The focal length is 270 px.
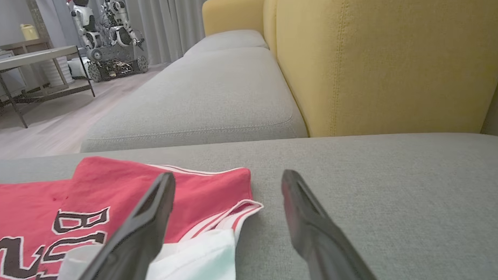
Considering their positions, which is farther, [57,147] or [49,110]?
[49,110]

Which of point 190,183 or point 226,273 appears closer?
point 226,273

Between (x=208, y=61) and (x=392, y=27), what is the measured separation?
2.720ft

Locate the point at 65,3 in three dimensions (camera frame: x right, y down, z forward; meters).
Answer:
(-2.449, -1.831, 3.402)

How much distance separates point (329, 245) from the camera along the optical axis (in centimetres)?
7.3

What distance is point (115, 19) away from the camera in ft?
10.21

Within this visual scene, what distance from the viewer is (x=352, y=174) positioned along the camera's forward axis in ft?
1.02

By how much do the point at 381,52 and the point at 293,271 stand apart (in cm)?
40.3

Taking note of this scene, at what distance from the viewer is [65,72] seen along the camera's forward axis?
3034mm

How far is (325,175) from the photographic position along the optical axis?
1.025 feet

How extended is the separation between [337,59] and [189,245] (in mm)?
422

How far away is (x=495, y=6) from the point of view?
1.420 feet

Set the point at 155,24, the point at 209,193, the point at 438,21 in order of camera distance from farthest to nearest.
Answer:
the point at 155,24 → the point at 438,21 → the point at 209,193

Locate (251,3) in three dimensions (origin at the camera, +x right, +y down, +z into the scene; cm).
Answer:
(1.3, -129.9, 262.0)

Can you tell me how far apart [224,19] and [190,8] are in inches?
39.83

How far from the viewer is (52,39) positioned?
3.20 metres

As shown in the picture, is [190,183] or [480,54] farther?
[480,54]

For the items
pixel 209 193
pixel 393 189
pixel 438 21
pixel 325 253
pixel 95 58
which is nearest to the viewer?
pixel 325 253

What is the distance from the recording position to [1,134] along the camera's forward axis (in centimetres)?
169.8

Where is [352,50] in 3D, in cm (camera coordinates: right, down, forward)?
(17.3, -15.0, 47.2)

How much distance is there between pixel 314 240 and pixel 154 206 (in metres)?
0.05

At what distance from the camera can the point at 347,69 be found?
1.603 ft

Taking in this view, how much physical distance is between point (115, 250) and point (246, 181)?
0.21 metres
